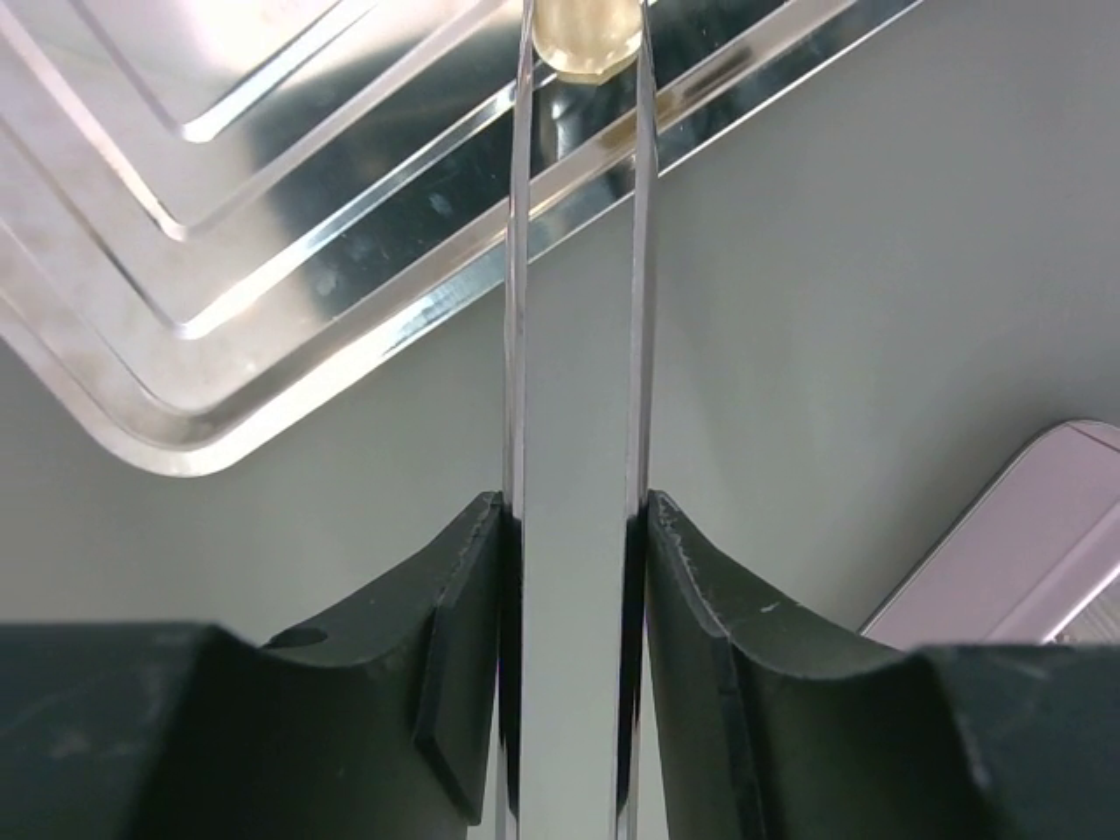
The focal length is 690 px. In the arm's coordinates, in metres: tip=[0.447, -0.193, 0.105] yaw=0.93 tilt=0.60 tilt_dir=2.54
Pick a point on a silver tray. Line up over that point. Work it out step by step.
Silver tray: pixel (254, 193)
Spot straight below the gripper: (583, 413)
Gap right in the picture ≈ -0.102 m
Gap up in the picture ≈ 0.072 m
Picture right, in the arm's axes = (cos(yaw), sin(yaw)) = (cos(0.93), sin(0.93)) = (0.598, 0.802)
Picture up, in the arm's axes = (-sin(yaw), cos(yaw)) = (-0.802, 0.598)
Move = gap right × picture right + gap up × picture up = -0.102 × (0.598, 0.802) + 0.072 × (-0.802, 0.598) = (-0.119, -0.039) m
New position = tip + move = (0.447, -0.193) + (-0.119, -0.039) = (0.328, -0.232) m
Length of the move = √((-0.119)² + (-0.039)²) = 0.125 m
Lined up to begin with (within 0.02 m)? 0.125 ≥ 0.02, so no
